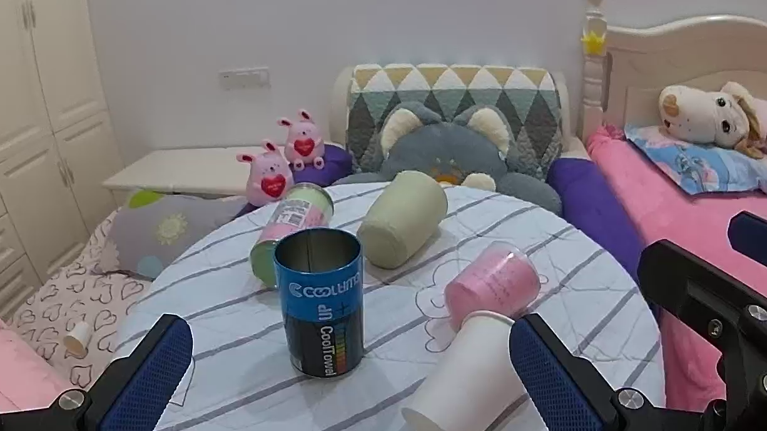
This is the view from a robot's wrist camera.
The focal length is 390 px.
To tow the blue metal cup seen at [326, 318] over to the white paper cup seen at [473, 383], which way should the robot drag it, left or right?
Right
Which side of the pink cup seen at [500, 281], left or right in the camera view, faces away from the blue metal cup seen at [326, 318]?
Right
